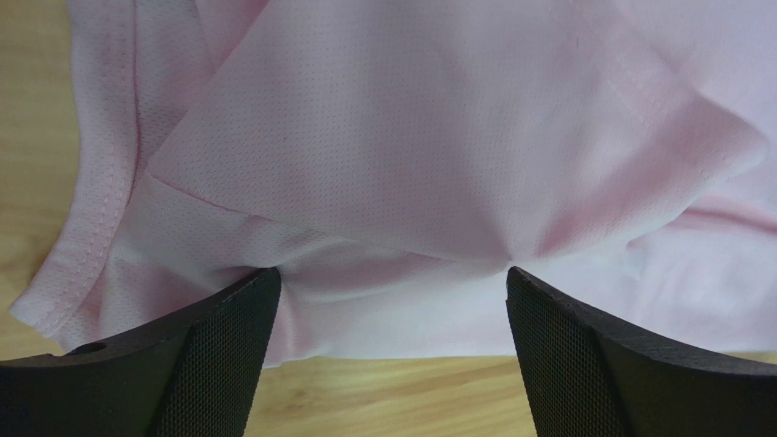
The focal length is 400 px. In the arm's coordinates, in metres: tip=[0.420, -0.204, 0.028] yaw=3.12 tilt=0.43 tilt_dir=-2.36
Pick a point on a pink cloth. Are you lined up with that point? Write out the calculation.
Pink cloth: at (437, 155)
Where the gripper would land: (383, 254)
Error right in the picture ≈ 0.021 m
Error up in the picture ≈ 0.039 m
Picture right, in the arm's axes = (cos(yaw), sin(yaw)) = (cos(3.12), sin(3.12)) = (-1.000, 0.022)
Picture up, in the arm's axes = (-sin(yaw), cos(yaw)) = (-0.022, -1.000)
Move = error right × picture right + error up × picture up = 0.021 × (-1.000, 0.022) + 0.039 × (-0.022, -1.000) = (-0.022, -0.039) m
New position = tip + move = (0.420, -0.204) + (-0.022, -0.039) = (0.398, -0.243) m
Distance to move = √((-0.022)² + (-0.039)²) = 0.045 m
Lined up (within 0.02 m)? 0.045 ≥ 0.02, so no
